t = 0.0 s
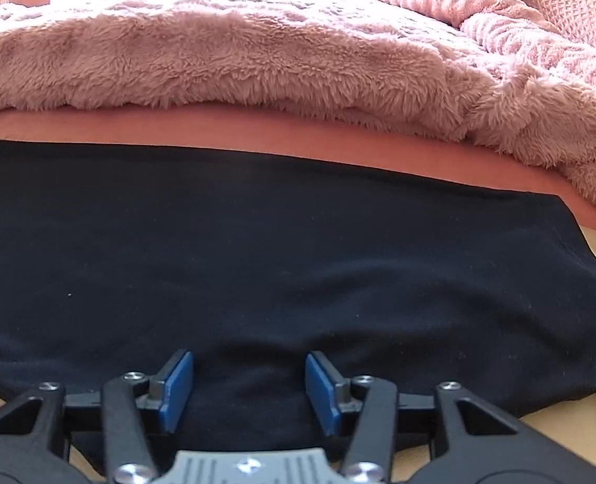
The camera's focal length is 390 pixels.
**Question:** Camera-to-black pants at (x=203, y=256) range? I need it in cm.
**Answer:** approx. 18.2 centimeters

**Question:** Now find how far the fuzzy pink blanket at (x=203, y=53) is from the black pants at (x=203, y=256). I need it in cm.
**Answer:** approx. 22.7 centimeters

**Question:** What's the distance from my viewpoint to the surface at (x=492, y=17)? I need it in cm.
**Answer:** approx. 80.5 centimeters

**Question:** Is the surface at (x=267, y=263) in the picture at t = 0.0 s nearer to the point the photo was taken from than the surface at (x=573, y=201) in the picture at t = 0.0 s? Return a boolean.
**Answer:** true

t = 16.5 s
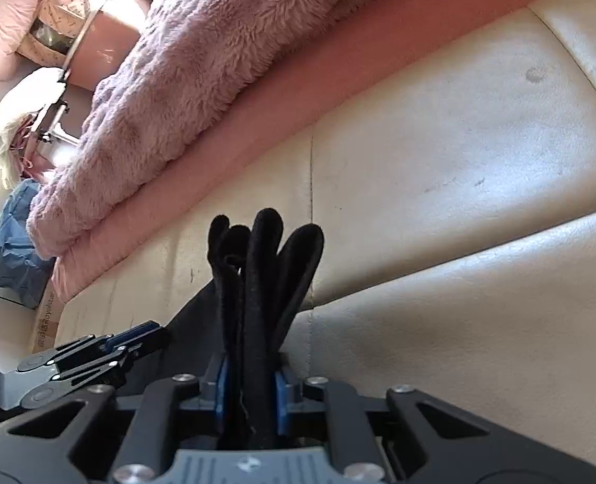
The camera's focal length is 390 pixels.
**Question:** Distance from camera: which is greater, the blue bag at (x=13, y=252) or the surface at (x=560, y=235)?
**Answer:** the blue bag at (x=13, y=252)

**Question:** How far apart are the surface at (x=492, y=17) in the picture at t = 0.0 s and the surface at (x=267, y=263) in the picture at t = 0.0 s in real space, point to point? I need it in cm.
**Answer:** approx. 102.1 centimeters

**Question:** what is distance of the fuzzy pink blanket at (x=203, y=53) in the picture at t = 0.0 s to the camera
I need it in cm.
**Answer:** approx. 31.6 centimeters

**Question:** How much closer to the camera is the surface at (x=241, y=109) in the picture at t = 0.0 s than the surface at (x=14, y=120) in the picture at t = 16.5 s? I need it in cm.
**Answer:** 89.9 centimeters

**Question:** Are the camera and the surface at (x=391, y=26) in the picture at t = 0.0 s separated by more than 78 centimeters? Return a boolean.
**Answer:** false

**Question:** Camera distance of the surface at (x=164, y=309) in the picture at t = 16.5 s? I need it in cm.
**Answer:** approx. 37.3 centimeters

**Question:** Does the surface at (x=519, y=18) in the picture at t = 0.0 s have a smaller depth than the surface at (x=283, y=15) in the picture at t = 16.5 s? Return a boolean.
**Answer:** false

